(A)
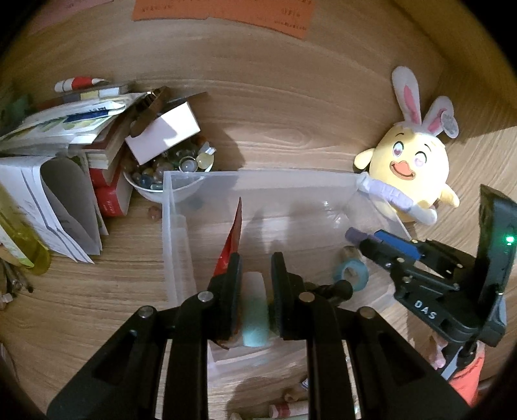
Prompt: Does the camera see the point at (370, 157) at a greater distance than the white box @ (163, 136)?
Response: Yes

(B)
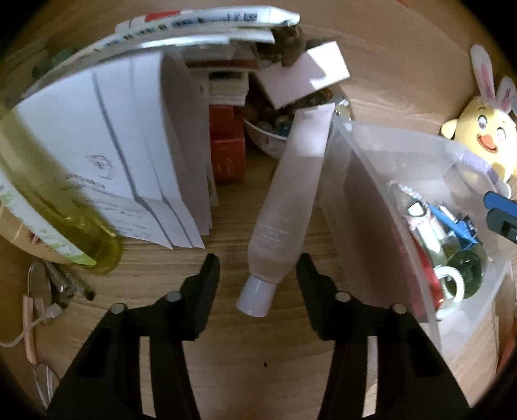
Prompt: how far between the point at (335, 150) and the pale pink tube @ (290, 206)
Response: 53 mm

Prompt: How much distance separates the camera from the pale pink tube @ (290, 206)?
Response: 105 mm

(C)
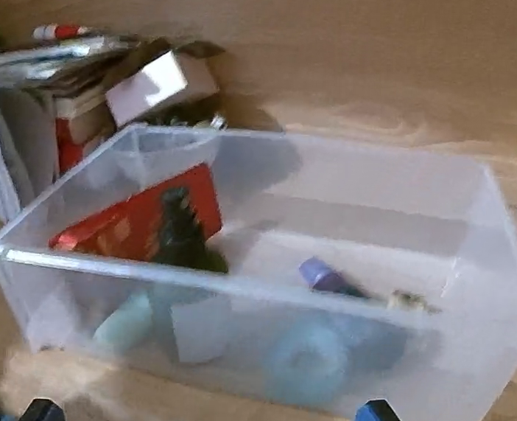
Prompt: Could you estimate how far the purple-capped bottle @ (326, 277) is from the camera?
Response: 260 mm

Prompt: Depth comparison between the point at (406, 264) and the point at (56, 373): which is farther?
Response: The point at (406, 264)

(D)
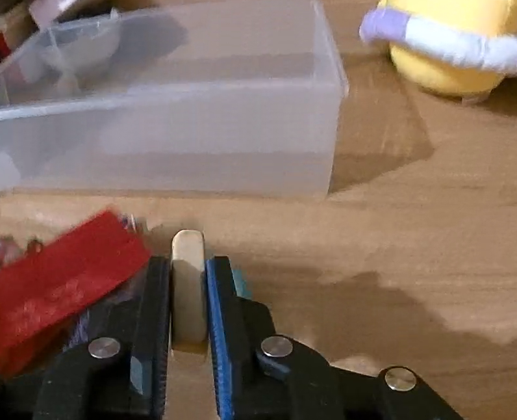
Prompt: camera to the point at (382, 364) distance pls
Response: 171 mm

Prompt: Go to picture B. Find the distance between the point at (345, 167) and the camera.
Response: 113 mm

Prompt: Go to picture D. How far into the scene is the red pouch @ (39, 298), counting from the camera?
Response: 164 mm

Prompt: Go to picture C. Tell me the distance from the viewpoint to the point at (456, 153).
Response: 375 mm

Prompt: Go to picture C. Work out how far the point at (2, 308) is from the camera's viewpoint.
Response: 273 mm

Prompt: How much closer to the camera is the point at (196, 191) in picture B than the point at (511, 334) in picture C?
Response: 46 mm

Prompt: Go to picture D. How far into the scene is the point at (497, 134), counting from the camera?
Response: 277 mm

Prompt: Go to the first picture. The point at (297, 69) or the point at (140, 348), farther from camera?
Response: The point at (297, 69)

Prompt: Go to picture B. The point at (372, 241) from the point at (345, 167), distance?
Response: 48 mm

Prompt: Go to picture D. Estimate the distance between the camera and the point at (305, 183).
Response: 242 mm

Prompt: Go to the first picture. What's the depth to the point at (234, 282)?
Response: 89 mm

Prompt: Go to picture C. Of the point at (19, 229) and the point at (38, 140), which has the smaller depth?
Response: The point at (19, 229)

